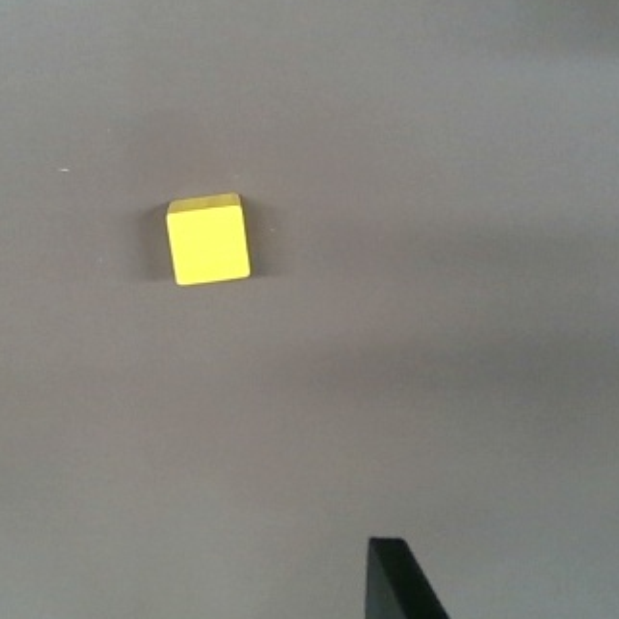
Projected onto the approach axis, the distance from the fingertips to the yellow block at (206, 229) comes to 33 cm.
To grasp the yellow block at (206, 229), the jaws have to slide right.
